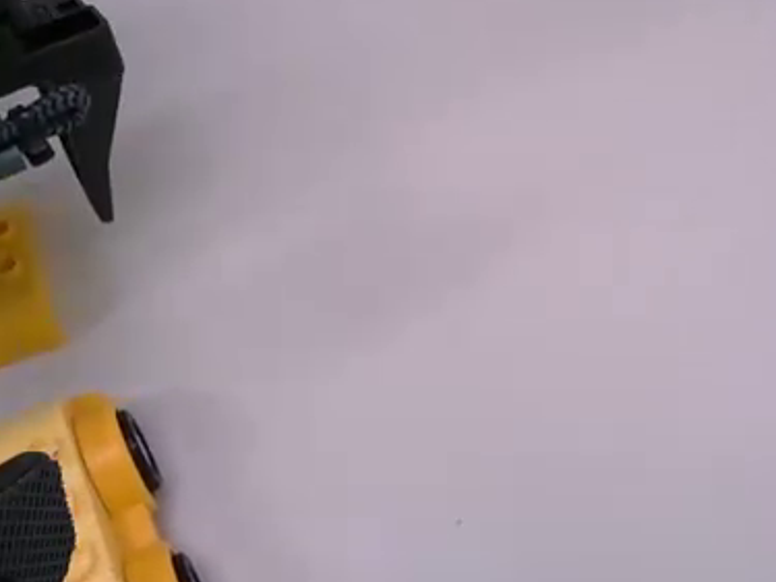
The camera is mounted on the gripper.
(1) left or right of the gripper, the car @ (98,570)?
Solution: Left
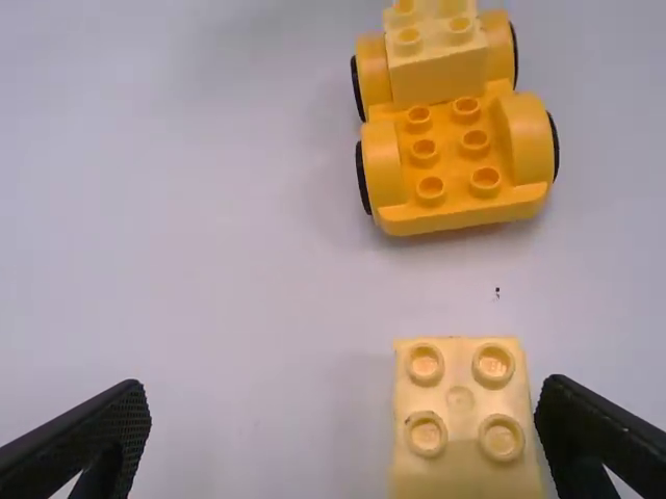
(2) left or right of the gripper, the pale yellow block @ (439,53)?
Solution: Right
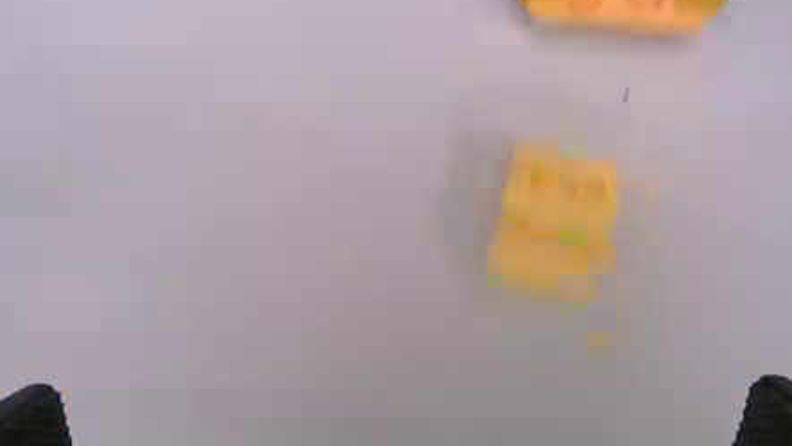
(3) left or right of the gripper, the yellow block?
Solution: Right
